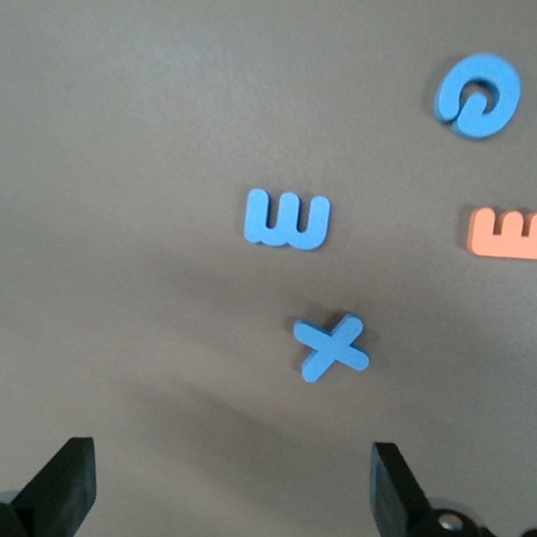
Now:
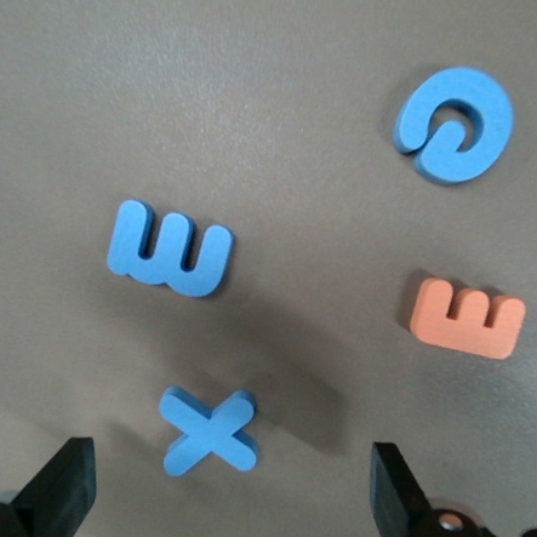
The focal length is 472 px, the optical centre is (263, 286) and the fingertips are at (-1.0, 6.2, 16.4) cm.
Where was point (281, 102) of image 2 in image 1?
[349, 100]
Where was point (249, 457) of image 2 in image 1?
[364, 360]
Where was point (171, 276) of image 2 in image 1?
[291, 238]
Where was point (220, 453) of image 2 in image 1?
[342, 360]
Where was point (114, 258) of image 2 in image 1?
[249, 232]
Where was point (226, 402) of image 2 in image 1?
[342, 322]
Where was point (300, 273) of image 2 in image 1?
[381, 221]
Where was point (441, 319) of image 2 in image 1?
[489, 236]
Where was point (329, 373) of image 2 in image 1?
[412, 291]
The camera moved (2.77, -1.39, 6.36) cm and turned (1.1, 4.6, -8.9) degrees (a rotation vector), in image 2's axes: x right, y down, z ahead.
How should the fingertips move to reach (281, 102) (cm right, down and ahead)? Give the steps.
In image 1: (349, 100)
Lens distortion: small
Without the rotation = (349, 100) rotated by (-1.1, -4.6, 8.9) degrees = (336, 125)
Shift in x = 336 - 281 = 55 px
Pixels from centre = 336 - 263 = 73 px
Depth = (focal length * move right - pixels from centre * move ahead) / shift = (472 * 2.77 - 73 * 6.36) / 55 = (1307.44 - 464.28) / 55 = 843.16 / 55 = 15.3 cm
Right of the camera = (x - centre x) * depth / focal length = (281 - 263) * 15.3 / 472 = 0.6 cm
Down from the camera = (y - centre y) * depth / focal length = (102 - 286) * 15.3 / 472 = -6.0 cm
Offset = (right, down, depth) - fingertips = (0.6, -6.0, 15.3) - (-1.0, 6.2, 16.4) = (1.6, -12.2, -1.1) cm
Is that point where the fingertips would close? no
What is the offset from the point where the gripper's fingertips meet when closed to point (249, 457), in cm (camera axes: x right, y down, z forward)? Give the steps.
In image 1: (364, 360)
Lens distortion: small
Without the rotation = (364, 360) rotated by (-1.1, -4.6, 8.9) degrees = (312, 380)
Shift in y = 380 - 457 = -77 px
Pixels from centre = 380 - 286 = 94 px
Depth = (focal length * move down - pixels from centre * move ahead) / shift = (472 * (-1.39) - 94 * 6.36) / (-77) = (-656.08 - 597.84) / (-77) = -1253.92 / (-77) = 16.3 cm
Right of the camera = (x - centre x) * depth / focal length = (249 - 263) * 16.3 / 472 = -0.5 cm
Down from the camera = (y - centre y) * depth / focal length = (457 - 286) * 16.3 / 472 = 5.9 cm
Offset = (right, down, depth) - fingertips = (-0.5, 5.9, 16.3) - (-1.0, 6.2, 16.4) = (0.5, -0.3, -0.1) cm
Is that point where the fingertips would close? yes
